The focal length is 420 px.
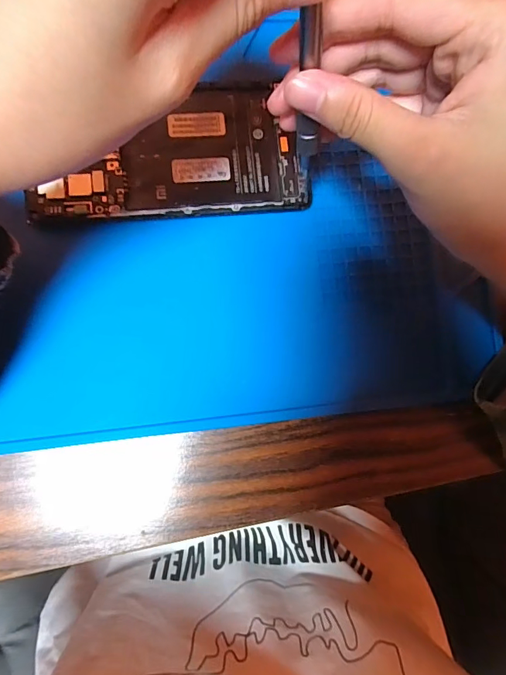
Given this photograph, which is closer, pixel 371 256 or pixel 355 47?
pixel 355 47

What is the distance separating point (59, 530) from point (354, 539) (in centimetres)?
32.3

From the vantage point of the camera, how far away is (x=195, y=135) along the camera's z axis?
22.6 cm

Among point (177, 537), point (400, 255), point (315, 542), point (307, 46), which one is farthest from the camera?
point (315, 542)

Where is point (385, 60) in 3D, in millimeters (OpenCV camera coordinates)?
(50, -104, 157)

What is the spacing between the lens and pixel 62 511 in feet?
0.689

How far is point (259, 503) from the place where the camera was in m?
0.218

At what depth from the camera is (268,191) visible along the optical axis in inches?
8.90

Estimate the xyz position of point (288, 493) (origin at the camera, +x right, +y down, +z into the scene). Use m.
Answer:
(0.019, 0.082, 0.220)

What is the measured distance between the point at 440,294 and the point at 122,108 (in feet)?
0.629

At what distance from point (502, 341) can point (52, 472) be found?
0.252 metres

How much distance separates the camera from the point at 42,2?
8.6 cm

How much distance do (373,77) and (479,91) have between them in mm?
48

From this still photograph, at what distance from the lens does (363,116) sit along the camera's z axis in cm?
14.9

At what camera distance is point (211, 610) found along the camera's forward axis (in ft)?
1.125

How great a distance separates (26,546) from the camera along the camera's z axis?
20.6 centimetres

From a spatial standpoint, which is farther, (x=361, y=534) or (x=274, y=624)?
(x=361, y=534)

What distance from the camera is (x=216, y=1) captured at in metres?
0.110

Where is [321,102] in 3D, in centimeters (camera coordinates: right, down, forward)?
(2.5, -8.6, 15.2)

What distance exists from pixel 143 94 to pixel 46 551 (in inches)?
8.24

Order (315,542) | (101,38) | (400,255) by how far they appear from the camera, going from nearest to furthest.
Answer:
(101,38) → (400,255) → (315,542)

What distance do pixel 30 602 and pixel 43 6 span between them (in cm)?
51.5

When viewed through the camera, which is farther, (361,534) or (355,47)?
(361,534)
